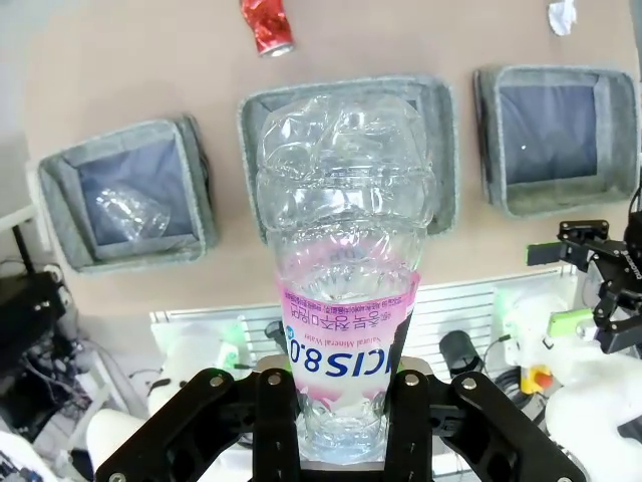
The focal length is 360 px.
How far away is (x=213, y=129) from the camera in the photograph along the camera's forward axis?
0.53m

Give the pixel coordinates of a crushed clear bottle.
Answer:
(130, 212)

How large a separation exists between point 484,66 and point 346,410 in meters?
0.55

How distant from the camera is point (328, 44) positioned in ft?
1.57

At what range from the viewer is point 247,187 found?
0.56 m

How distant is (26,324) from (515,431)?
1888 millimetres

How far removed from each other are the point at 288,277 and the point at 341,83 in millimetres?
401

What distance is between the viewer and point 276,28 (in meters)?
0.44

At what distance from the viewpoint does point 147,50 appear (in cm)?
47.9

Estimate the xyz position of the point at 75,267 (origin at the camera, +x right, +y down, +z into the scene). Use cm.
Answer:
(-44.6, 3.9, 54.6)

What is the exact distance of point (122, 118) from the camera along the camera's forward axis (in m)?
0.52

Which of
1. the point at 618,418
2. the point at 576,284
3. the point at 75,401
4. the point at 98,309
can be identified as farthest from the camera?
the point at 75,401

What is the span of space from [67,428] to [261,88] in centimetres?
294.9

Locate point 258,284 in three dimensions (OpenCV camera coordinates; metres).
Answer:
(-0.115, 0.067, 0.624)

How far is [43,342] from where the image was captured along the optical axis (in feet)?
5.98

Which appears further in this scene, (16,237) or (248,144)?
(16,237)

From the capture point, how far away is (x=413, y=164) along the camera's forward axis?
8.9 centimetres

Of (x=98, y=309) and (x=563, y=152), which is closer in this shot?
(x=563, y=152)
